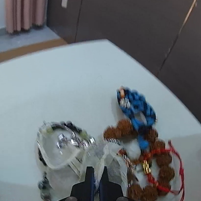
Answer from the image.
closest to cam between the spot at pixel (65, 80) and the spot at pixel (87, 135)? the spot at pixel (87, 135)
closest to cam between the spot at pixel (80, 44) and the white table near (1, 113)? the white table near (1, 113)
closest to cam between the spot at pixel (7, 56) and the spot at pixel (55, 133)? the spot at pixel (55, 133)
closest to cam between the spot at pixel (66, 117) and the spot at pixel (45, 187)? the spot at pixel (45, 187)
